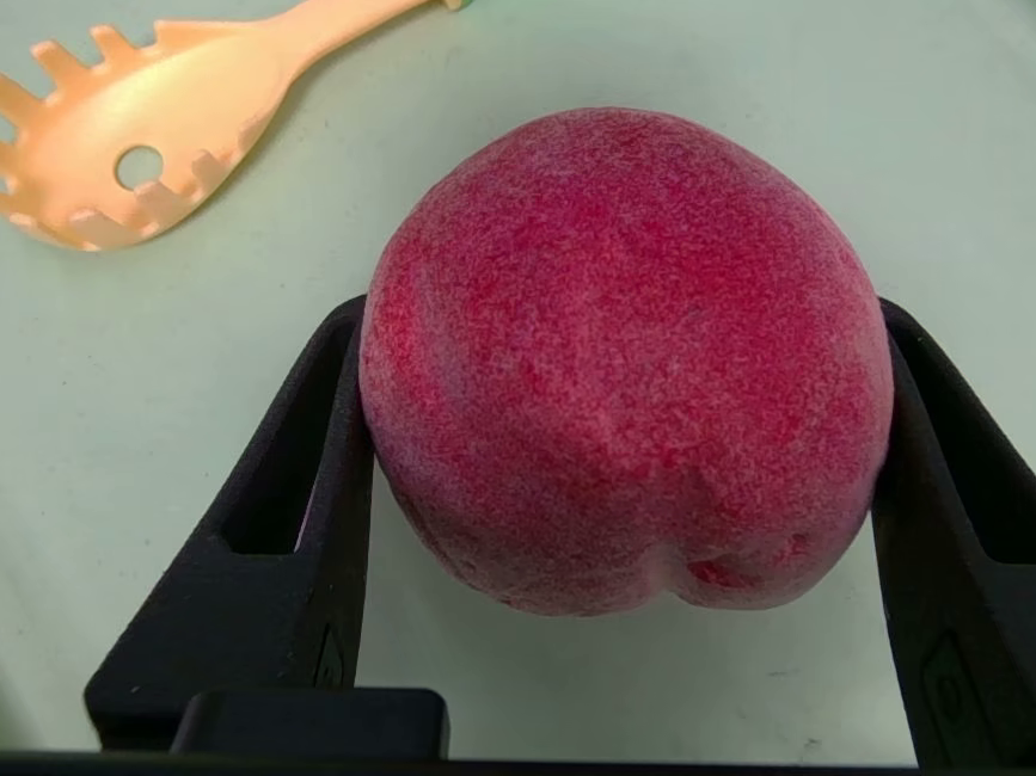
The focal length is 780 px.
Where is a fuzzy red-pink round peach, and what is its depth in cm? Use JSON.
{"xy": [627, 359], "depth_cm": 8.0}
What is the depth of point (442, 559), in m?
0.10
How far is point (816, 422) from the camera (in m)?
0.08
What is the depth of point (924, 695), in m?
0.08
